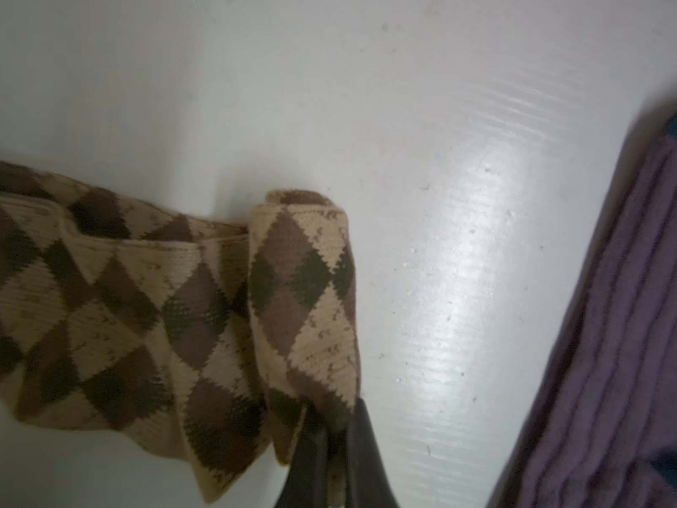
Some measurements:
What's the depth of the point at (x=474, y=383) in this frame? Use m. 0.131
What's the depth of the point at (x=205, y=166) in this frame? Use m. 0.118
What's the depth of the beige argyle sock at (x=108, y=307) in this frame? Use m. 0.109
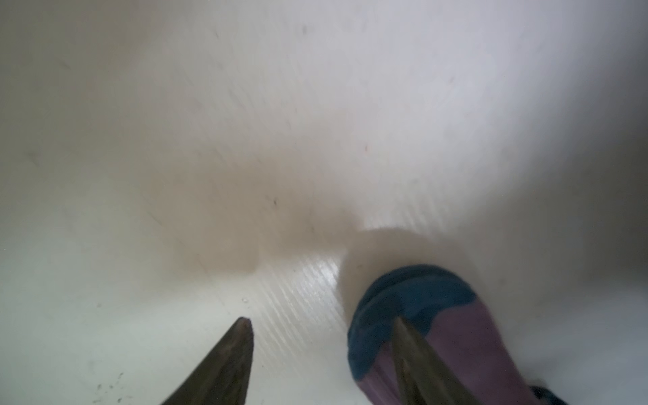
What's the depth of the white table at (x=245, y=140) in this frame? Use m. 0.097
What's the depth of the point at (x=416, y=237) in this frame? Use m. 0.112
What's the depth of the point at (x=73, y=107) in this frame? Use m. 0.092
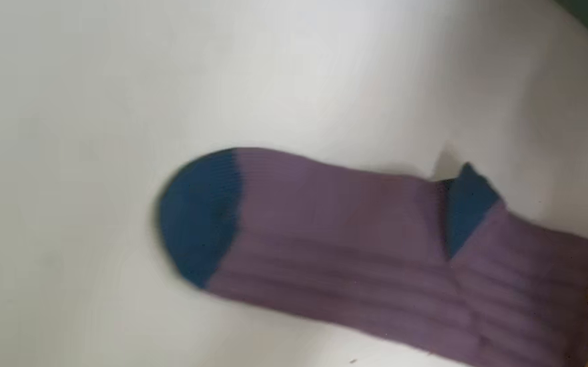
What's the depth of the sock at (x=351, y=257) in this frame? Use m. 0.248
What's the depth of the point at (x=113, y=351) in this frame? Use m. 0.272
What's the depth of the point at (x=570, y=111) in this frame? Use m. 0.239
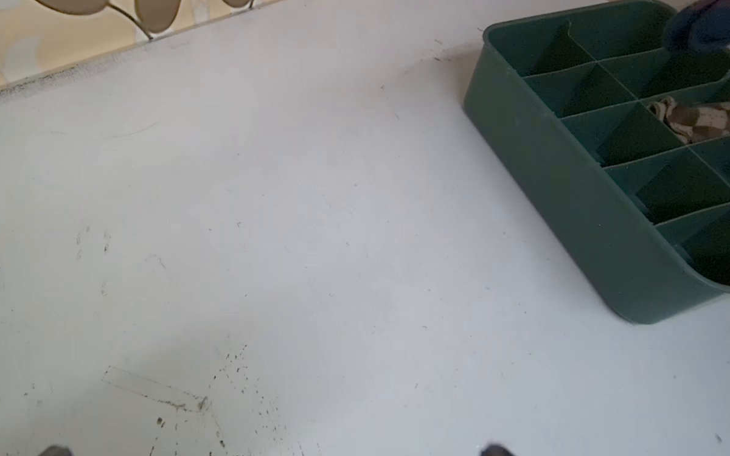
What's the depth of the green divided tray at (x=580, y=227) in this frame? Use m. 0.418
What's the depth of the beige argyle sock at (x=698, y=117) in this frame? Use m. 0.475
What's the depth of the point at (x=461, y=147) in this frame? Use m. 0.491
